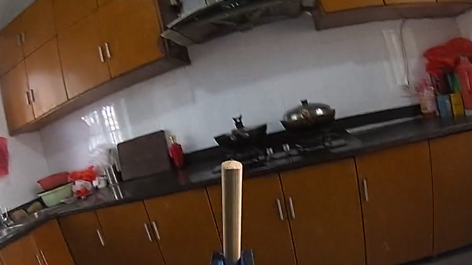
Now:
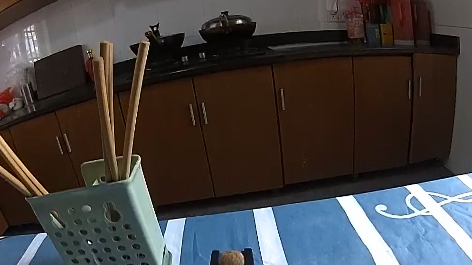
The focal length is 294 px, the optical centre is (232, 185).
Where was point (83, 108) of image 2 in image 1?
[171, 199]
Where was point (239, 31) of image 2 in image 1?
[320, 122]
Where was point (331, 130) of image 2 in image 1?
[411, 215]
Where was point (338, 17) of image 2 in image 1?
[409, 91]
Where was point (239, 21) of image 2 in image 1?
[319, 111]
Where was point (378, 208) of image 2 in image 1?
out of view
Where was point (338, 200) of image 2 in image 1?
out of view
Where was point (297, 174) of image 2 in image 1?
[379, 260]
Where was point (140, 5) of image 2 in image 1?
[219, 92]
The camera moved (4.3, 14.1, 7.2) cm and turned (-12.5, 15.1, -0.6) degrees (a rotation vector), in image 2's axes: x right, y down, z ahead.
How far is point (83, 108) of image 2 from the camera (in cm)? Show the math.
Match in image 1: (171, 199)
Lens distortion: too large to triangulate
Depth ≈ 133.7 cm
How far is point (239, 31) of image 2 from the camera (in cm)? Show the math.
Match in image 1: (320, 122)
Lens distortion: too large to triangulate
Depth ≈ 140.1 cm
